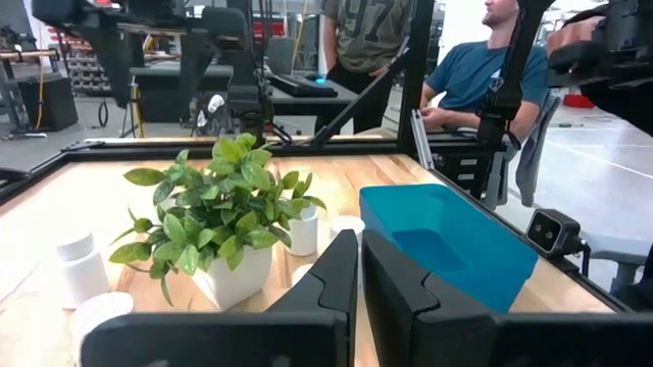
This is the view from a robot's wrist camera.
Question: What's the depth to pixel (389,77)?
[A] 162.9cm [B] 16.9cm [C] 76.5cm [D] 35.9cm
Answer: [C] 76.5cm

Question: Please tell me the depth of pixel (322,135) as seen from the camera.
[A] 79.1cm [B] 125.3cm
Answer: [A] 79.1cm

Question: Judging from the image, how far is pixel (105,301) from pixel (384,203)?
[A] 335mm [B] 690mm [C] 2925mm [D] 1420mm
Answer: [A] 335mm

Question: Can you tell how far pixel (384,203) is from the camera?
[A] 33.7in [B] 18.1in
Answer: [B] 18.1in

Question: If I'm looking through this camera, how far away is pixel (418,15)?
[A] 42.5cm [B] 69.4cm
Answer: [B] 69.4cm

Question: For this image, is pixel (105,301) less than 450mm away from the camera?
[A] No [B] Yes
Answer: [B] Yes

